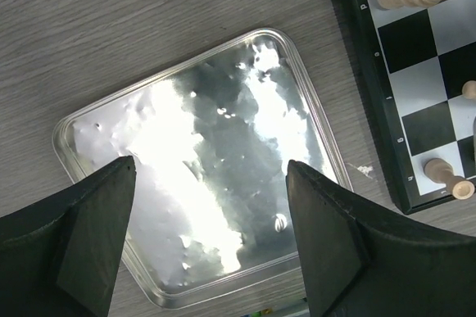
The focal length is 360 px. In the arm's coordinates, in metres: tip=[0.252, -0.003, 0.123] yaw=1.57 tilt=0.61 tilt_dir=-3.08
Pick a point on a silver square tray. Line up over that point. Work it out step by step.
Silver square tray: pixel (115, 137)
Spot straight below the gripper: (216, 107)
Error right in the picture: about -0.075 m
Error up in the picture: about -0.024 m
Picture right, in the arm's axes = (cos(yaw), sin(yaw)) = (cos(1.57), sin(1.57)) = (0.001, 1.000)
Picture up, in the arm's axes = (-sin(yaw), cos(yaw)) = (-1.000, 0.001)
Move = error right * picture right + error up * picture up = -0.075 * (0.001, 1.000) + (-0.024) * (-1.000, 0.001) = (0.024, -0.075) m
New position = tip + move = (0.252, -0.003) + (0.024, -0.075) = (0.276, -0.078) m
Distance to move = sqrt(0.024^2 + (-0.075)^2) = 0.079 m
Lined up to begin with (within 0.02 m)? 0.079 >= 0.02, so no
